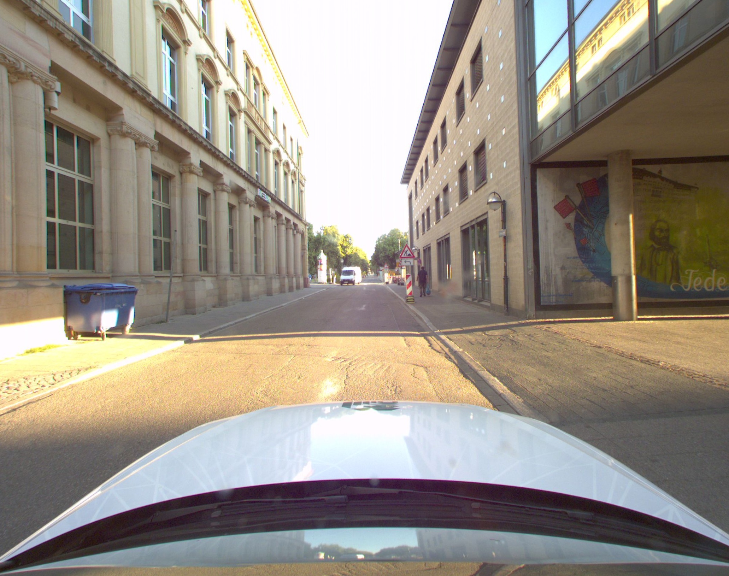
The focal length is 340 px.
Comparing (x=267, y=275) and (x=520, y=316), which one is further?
(x=267, y=275)

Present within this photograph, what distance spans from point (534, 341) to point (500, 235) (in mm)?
4636

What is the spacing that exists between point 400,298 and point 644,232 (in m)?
12.5

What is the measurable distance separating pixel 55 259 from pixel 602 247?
1406cm

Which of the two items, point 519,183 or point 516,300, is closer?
point 519,183

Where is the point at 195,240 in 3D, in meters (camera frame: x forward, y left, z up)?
(13.84, 6.84, 1.92)

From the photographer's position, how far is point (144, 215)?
10.8m

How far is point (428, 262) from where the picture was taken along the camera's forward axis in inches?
1005

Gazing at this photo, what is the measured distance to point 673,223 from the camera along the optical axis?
9.14m

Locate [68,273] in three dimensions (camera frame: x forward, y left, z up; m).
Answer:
(8.86, 7.64, 0.38)

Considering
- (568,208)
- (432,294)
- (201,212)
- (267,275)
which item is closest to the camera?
(568,208)

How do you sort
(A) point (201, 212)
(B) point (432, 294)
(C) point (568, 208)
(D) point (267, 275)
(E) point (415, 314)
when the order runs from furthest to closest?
(D) point (267, 275)
(B) point (432, 294)
(A) point (201, 212)
(E) point (415, 314)
(C) point (568, 208)

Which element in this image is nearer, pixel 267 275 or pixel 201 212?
pixel 201 212

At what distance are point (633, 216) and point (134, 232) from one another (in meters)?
14.3

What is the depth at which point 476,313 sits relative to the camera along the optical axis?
11.1m

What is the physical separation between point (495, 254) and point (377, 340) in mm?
5816

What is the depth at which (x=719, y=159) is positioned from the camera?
906cm

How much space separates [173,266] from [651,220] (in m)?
15.8

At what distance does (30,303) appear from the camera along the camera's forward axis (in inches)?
278

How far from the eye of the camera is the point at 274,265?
82.1 feet

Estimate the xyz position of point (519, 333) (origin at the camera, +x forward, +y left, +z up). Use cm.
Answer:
(771, -346, -99)

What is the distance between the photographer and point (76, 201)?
9.08 meters

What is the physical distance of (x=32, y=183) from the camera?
23.5 ft
